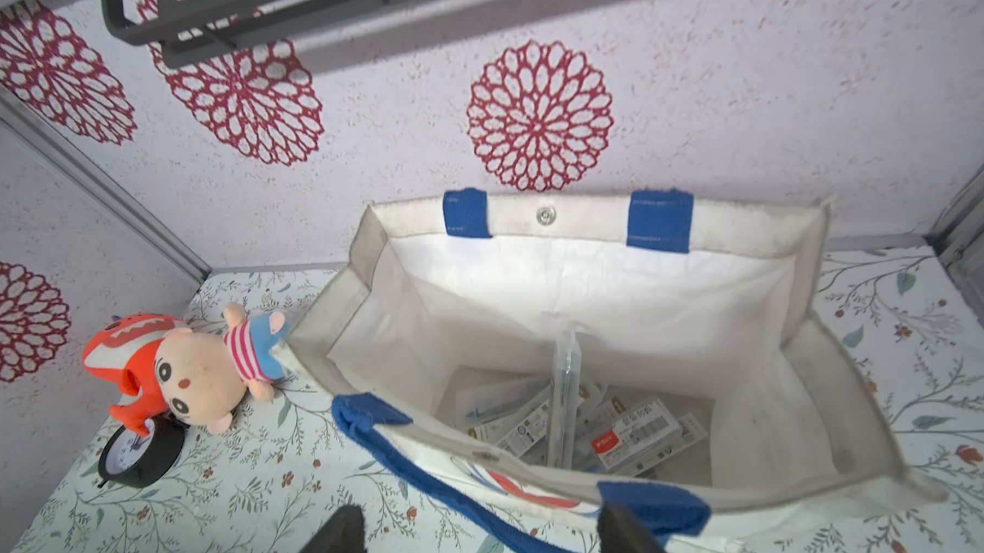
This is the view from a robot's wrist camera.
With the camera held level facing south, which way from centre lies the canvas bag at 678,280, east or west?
west

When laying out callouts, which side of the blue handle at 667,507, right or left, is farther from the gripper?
right

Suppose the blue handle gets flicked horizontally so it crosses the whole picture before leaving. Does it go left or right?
left

